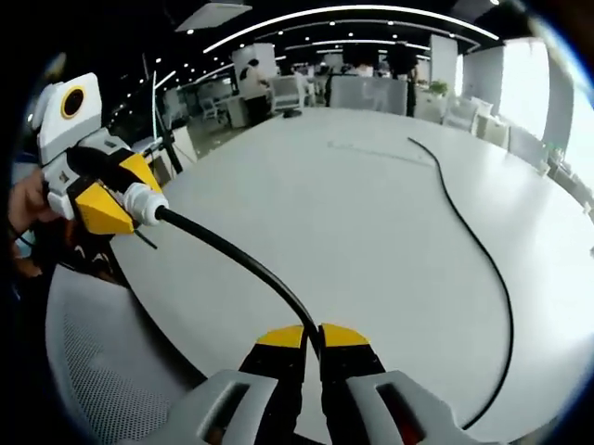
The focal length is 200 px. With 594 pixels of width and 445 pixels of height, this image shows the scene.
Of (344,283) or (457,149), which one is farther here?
(457,149)

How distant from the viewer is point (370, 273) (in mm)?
234

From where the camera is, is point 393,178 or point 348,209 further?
point 393,178

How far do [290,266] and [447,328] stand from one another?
8.56 inches

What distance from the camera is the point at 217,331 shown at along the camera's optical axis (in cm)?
19.6

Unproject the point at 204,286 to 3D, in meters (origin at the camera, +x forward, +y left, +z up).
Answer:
(0.242, 0.142, -0.079)

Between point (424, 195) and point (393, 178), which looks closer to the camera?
point (424, 195)

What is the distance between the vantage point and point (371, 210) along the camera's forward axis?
0.316 metres

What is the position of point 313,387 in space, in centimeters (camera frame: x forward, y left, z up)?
(14.6, -0.7, -15.3)

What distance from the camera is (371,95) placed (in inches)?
34.17

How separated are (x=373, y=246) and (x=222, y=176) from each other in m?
0.414

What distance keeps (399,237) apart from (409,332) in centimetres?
14.2

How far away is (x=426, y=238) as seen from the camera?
25.9 centimetres

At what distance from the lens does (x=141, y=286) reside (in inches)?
9.71

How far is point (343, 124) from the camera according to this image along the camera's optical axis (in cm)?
70.2

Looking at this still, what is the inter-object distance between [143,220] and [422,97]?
348.2 cm

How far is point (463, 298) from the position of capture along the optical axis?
7.13 inches
